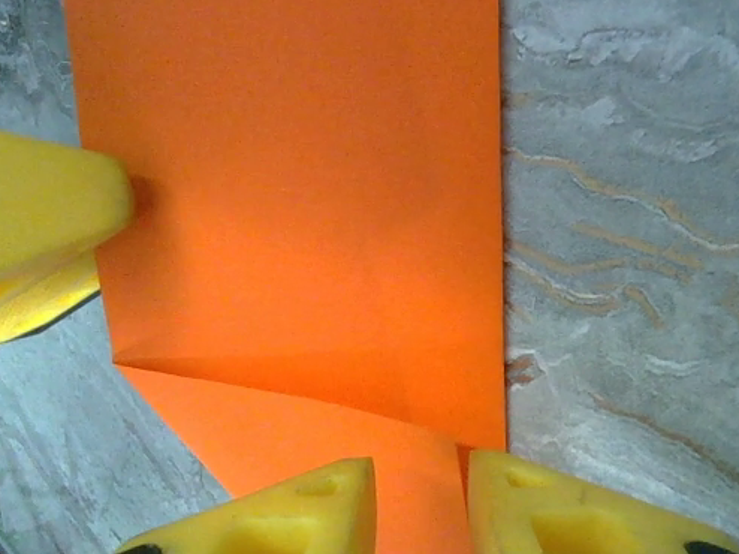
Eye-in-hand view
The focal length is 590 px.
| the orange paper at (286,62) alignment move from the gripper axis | Left 3 centimeters, then up 6 centimeters. |
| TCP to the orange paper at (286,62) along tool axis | 7 centimeters. |
